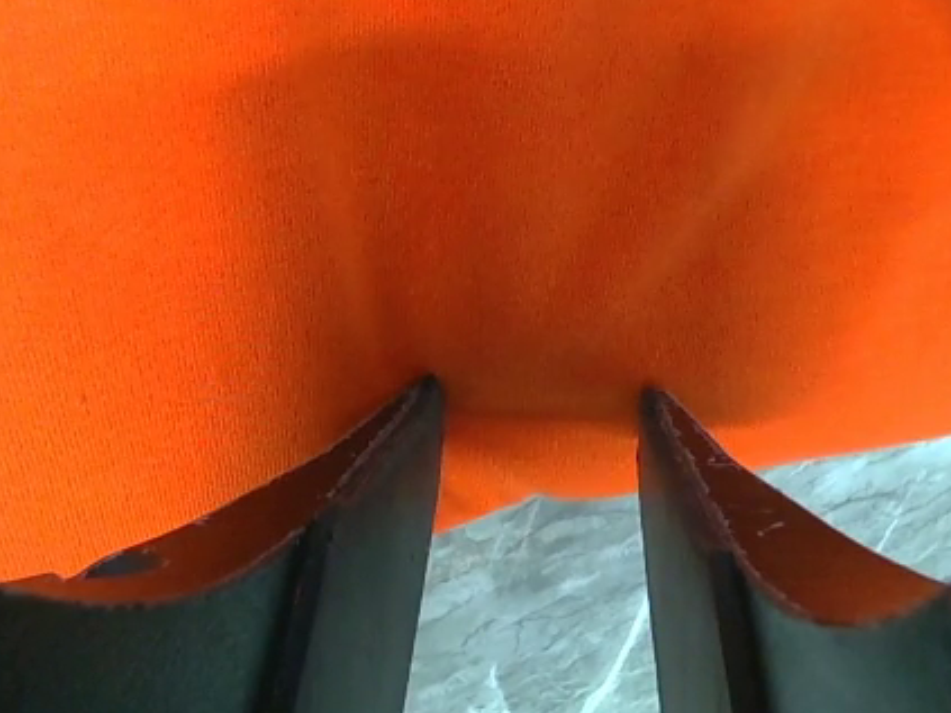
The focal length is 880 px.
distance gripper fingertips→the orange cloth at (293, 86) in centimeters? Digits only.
7
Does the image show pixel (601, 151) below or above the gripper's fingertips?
above
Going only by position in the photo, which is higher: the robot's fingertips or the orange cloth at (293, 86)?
the orange cloth at (293, 86)
